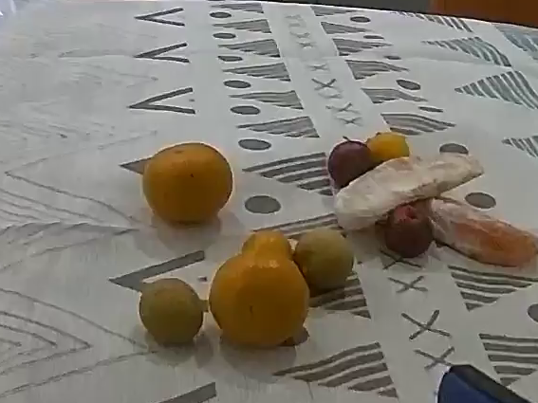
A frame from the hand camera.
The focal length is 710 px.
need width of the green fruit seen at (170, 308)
Approximately 1.0 in

